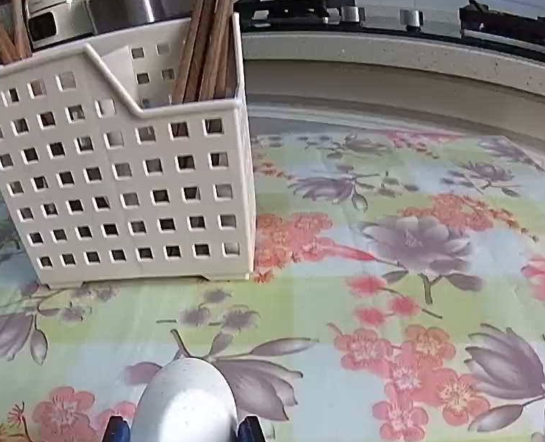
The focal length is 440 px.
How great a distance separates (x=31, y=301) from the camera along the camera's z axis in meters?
0.257

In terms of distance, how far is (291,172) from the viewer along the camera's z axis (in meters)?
0.405

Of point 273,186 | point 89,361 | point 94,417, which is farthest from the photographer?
point 273,186

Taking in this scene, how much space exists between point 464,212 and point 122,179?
258 mm

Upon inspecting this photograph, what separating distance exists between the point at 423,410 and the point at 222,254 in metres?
0.137

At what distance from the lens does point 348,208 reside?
33.9cm

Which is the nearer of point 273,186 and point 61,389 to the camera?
point 61,389

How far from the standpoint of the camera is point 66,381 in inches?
7.68

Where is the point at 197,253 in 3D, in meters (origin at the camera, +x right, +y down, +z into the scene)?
(-0.043, 0.019, 0.253)

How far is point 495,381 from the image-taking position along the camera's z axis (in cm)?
18.9

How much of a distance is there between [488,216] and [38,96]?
322 mm

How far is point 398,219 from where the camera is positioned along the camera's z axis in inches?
12.74

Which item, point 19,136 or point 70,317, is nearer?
point 19,136

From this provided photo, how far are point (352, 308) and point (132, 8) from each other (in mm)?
1035

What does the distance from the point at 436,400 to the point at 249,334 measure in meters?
0.101

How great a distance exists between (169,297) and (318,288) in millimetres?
87

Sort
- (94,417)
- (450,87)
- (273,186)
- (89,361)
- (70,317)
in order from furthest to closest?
(450,87) > (273,186) > (70,317) > (89,361) > (94,417)

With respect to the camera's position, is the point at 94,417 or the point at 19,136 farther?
the point at 19,136

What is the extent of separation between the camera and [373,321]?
9.00 inches

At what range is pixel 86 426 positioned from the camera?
0.171 meters

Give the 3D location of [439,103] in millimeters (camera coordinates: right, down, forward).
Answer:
(250, -181, 611)

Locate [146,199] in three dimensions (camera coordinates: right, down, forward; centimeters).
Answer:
(-6.7, -1.3, 23.3)

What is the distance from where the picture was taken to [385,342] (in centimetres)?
21.5
